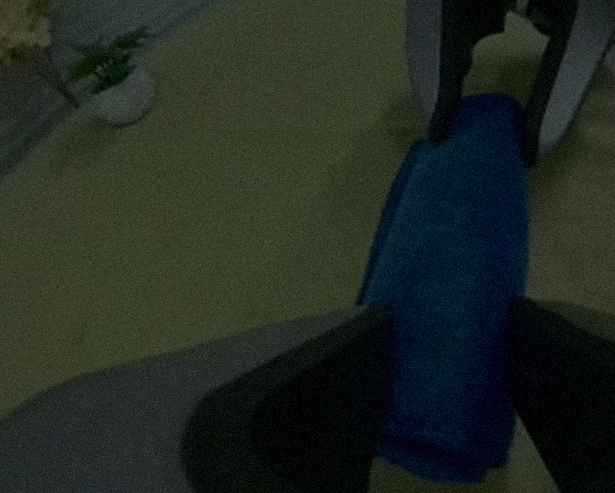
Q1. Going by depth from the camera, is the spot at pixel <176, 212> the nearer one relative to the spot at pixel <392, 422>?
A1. no

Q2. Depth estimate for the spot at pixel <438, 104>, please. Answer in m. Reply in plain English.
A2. Roughly 0.139 m from the viewpoint.

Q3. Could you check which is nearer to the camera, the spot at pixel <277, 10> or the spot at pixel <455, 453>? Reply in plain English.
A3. The spot at pixel <455, 453>.

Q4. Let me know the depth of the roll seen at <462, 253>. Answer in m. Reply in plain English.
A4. 0.116 m.

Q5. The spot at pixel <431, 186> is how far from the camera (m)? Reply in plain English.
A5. Maybe 0.130 m.

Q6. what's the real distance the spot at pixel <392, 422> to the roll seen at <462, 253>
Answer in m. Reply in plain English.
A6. Looks like 0.057 m.

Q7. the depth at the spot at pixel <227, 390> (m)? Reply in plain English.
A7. I'd estimate 0.078 m.

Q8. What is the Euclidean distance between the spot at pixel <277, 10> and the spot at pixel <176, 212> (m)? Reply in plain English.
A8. About 0.368 m apart.

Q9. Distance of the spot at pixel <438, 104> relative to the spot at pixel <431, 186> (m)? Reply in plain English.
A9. Estimated: 0.040 m.

